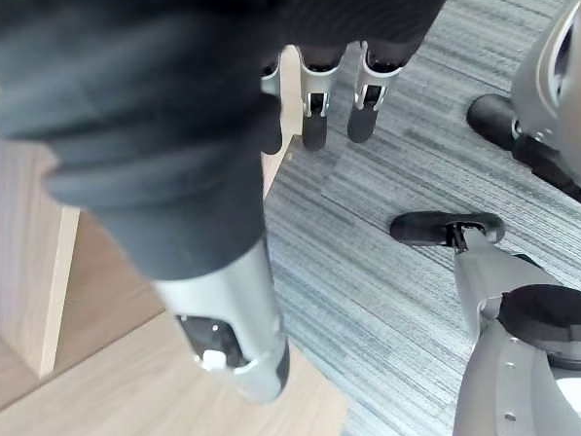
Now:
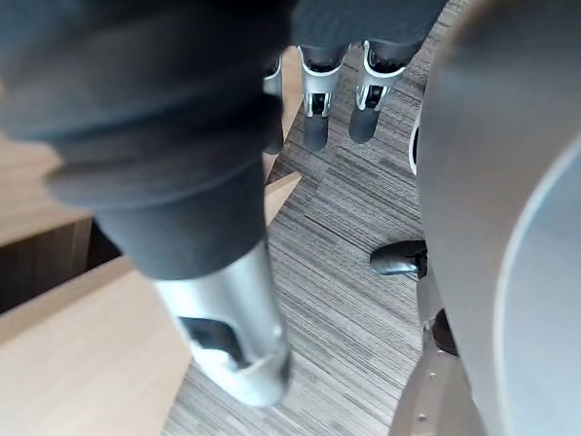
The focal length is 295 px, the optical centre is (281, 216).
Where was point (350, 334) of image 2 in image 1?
[367, 327]
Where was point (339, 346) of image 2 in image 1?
[354, 342]
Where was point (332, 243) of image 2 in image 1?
[350, 225]
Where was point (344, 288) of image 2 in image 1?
[362, 275]
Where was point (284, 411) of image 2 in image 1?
hidden
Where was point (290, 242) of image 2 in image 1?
[305, 224]
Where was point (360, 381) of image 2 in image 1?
[377, 383]
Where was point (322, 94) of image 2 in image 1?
on the gripper
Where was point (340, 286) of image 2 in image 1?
[357, 272]
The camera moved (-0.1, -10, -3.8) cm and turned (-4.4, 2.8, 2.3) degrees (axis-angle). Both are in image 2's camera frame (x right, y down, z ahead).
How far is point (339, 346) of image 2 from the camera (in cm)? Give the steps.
Match in image 1: (354, 342)
Lens distortion: small
Without the rotation = (354, 342) rotated by (4.4, -2.8, -2.3) degrees = (341, 312)
Disparity in y = 312 - 346 = -34 px
Pixels from centre = 312 - 216 = 96 px
Depth = (focal length · move down - pixels from centre · move ahead) / disparity = (295 · (-10) - 96 · (-3.8)) / (-34) = (-2950 - (-364.8)) / (-34) = -2585.2 / (-34) = 76.0 cm
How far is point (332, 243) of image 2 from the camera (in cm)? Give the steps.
Match in image 1: (350, 225)
Lens distortion: small
Without the rotation = (350, 225) rotated by (4.4, -2.8, -2.3) degrees = (335, 200)
Disparity in y = 200 - 243 = -43 px
Pixels from centre = 200 - 216 = -16 px
Depth = (focal length · move down - pixels from centre · move ahead) / disparity = (295 · (-10) - (-16) · (-3.8)) / (-43) = (-2950 - 60.8) / (-43) = -3010.8 / (-43) = 70.0 cm
